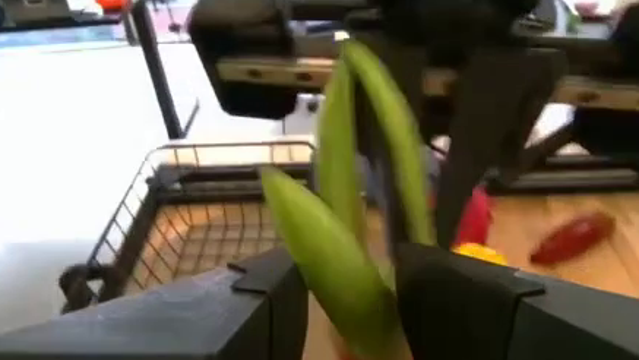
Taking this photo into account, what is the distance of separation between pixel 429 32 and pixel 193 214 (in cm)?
62.3

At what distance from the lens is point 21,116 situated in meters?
3.048

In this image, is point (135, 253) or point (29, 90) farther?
point (29, 90)

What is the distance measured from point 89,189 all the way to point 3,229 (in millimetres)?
408

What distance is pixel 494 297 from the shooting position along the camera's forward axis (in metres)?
0.067

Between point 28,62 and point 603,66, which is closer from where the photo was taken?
point 603,66

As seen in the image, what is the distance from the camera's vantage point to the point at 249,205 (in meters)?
0.752

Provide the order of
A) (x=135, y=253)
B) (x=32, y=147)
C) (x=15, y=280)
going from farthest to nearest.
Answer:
(x=32, y=147) → (x=15, y=280) → (x=135, y=253)

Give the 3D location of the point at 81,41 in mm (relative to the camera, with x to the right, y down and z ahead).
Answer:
(-1838, -1064, 3601)

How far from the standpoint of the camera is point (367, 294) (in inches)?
3.94

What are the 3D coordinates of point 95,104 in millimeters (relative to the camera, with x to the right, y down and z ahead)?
(-1486, -499, 3107)

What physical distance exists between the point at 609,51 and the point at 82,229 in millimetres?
2251

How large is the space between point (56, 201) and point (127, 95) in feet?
3.641

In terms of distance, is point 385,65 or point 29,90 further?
point 29,90

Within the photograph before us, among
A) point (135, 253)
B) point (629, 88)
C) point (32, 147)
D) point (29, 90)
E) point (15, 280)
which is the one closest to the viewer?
point (629, 88)

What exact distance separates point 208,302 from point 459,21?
0.153 meters

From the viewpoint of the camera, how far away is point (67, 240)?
2022 mm

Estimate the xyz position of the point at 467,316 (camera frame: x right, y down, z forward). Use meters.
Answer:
(0.023, 0.021, 0.073)

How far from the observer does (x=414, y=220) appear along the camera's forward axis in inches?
5.09

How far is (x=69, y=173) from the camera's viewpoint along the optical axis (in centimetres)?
247.0

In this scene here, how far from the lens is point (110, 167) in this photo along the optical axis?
8.197ft

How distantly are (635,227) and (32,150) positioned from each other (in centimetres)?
292.9

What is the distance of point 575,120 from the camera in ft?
0.641
